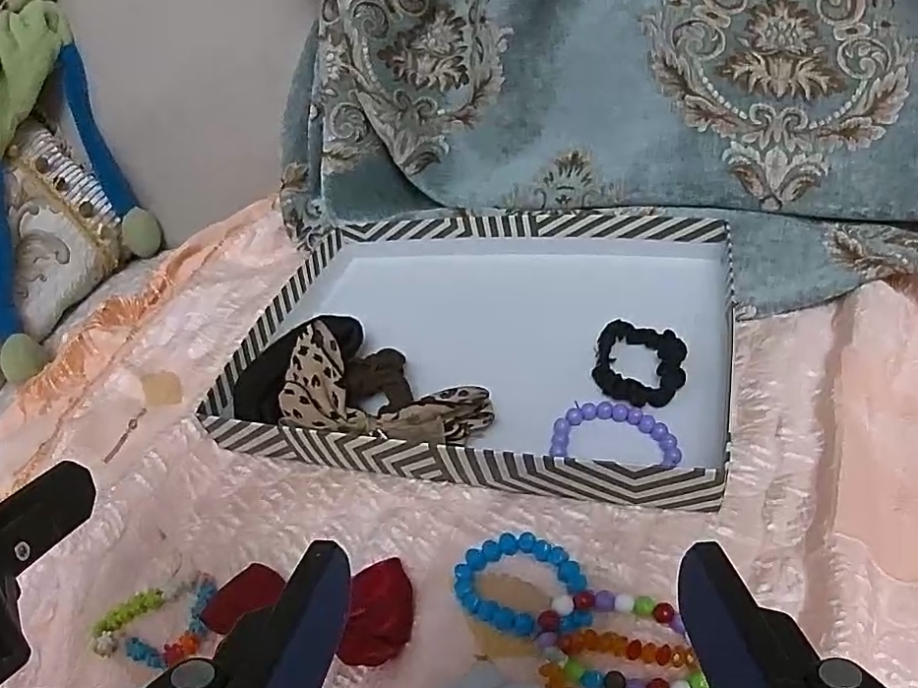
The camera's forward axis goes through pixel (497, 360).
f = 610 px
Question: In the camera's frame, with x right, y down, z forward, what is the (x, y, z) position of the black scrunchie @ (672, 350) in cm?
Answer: (10.0, -2.9, 35.5)

